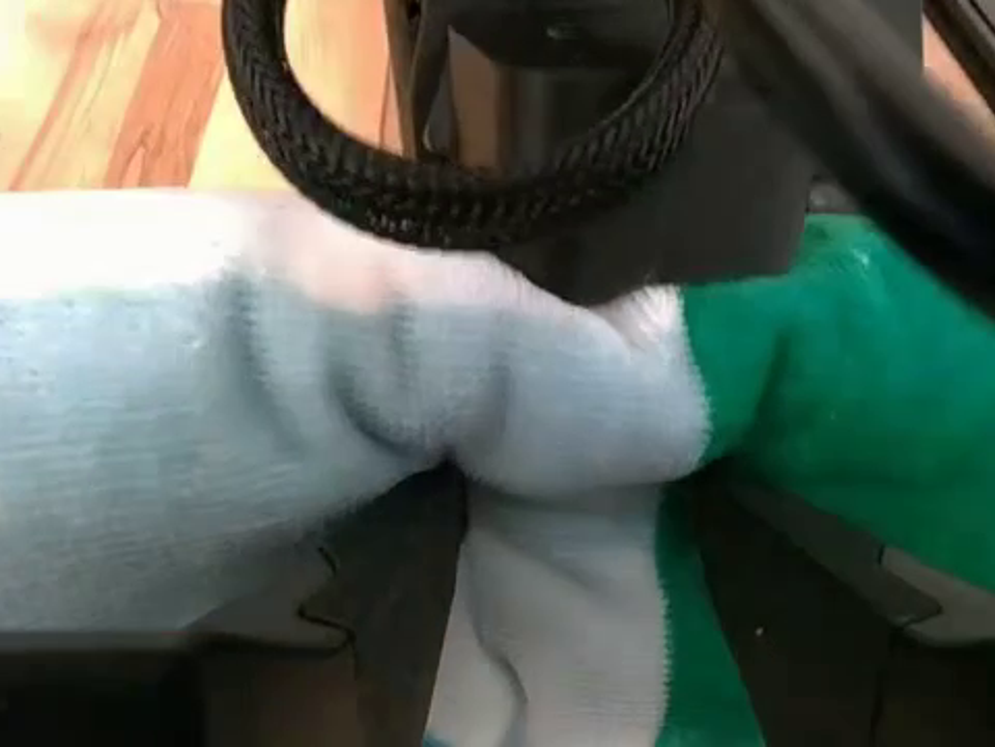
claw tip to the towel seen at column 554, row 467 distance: 2.0 centimeters
